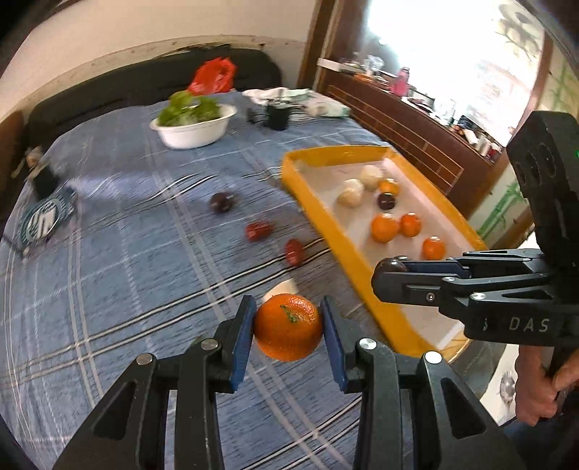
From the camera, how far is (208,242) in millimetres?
230

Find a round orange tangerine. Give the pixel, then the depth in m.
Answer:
[288, 327], 0.099 m

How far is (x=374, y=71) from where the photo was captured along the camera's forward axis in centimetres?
97.3

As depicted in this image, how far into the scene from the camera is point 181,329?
0.552 feet

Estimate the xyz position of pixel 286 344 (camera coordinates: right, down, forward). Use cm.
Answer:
(-0.1, 4.8, 9.8)

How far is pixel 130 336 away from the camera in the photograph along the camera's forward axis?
5.92 inches

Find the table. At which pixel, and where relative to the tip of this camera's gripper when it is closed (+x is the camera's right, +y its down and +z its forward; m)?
(127,253), offset (-0.178, -0.024, 0.068)

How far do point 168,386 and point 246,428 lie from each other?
0.11 meters

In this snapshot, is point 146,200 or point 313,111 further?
point 313,111

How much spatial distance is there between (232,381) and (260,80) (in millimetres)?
1666

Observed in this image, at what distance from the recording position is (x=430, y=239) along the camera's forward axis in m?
0.26

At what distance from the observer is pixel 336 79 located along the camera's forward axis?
3.583 feet

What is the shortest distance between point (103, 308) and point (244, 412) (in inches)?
6.46

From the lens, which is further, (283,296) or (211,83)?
(211,83)

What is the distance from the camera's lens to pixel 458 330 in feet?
0.65

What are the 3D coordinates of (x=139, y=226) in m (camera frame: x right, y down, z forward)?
(-0.179, -0.021, 0.224)

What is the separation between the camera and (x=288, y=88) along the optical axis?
4.831 feet

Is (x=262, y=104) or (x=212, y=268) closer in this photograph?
(x=212, y=268)

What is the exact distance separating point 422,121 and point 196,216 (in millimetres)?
1028
